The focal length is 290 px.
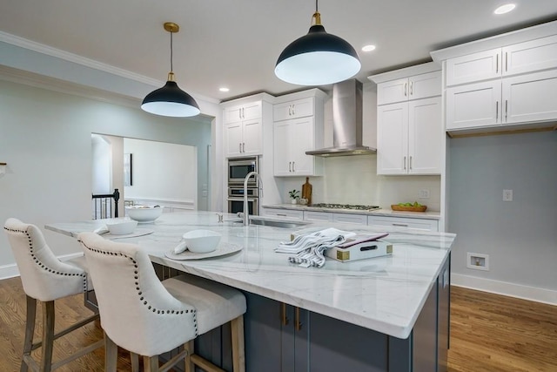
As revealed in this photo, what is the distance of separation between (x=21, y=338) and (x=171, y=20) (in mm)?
2782

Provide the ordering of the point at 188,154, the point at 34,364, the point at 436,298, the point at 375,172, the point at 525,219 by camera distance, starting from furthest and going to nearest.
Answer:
the point at 188,154
the point at 375,172
the point at 525,219
the point at 34,364
the point at 436,298

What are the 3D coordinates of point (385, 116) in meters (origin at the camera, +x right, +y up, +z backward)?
(1.29, 0.84, -3.54)

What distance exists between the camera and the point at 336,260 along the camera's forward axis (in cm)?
122

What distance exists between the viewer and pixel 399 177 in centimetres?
377

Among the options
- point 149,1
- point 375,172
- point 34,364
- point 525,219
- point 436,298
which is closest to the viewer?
point 436,298

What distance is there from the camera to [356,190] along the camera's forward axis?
163 inches

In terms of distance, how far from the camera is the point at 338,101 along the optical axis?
3924 millimetres

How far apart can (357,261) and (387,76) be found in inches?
117

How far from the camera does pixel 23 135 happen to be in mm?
3828

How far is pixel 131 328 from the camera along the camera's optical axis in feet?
3.38

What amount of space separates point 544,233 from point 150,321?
11.7 feet

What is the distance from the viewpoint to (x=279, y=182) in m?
4.77

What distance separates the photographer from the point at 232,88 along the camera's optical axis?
13.9 feet

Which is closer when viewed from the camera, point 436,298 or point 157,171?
point 436,298

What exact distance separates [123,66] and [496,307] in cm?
468

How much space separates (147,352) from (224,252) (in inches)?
18.5

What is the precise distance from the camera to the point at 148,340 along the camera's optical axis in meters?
1.02

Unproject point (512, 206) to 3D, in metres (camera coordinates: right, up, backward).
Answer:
(2.40, -0.21, -3.01)

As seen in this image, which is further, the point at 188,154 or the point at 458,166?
the point at 188,154

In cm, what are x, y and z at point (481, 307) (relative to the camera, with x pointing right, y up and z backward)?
(189, -113, -272)

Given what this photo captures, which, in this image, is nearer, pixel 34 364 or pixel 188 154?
pixel 34 364

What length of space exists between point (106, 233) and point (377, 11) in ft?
8.65
